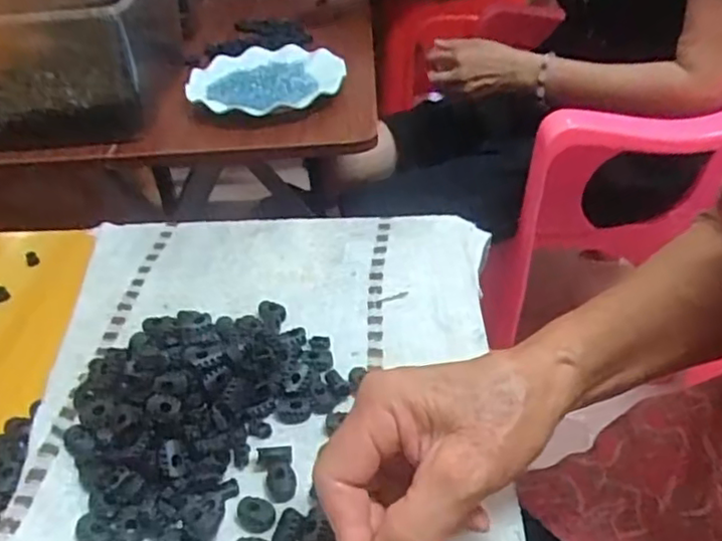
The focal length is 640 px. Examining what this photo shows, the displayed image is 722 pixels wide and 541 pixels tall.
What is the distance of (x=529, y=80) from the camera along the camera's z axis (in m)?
0.830

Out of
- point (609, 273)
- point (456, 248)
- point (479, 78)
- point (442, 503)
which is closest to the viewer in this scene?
point (442, 503)

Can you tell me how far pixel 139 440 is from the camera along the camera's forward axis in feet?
1.251

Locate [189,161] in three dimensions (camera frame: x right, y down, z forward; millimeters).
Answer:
(-183, -116, 684)

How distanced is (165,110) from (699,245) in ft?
1.814

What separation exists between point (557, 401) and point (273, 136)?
47.6 centimetres

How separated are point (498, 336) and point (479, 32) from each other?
1.997ft

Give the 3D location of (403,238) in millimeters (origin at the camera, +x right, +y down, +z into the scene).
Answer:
(38, -28, 570)

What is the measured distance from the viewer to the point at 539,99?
0.844 meters

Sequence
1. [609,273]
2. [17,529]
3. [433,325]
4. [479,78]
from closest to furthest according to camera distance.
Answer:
[17,529] < [433,325] < [479,78] < [609,273]

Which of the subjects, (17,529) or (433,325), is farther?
(433,325)

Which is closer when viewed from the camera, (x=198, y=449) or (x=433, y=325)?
(x=198, y=449)

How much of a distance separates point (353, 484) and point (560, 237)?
0.668 m

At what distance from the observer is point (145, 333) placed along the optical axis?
46.4 centimetres

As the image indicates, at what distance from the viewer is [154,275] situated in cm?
55.2

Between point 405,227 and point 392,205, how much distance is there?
1.130 feet

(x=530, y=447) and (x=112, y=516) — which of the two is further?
(x=112, y=516)

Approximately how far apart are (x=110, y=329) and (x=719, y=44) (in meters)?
0.731

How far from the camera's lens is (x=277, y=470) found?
382mm

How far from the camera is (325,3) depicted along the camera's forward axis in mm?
958

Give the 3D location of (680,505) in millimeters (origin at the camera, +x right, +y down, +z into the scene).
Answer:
(183, 135, 367)

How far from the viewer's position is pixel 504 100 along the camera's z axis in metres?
0.846

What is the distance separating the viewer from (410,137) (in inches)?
34.53
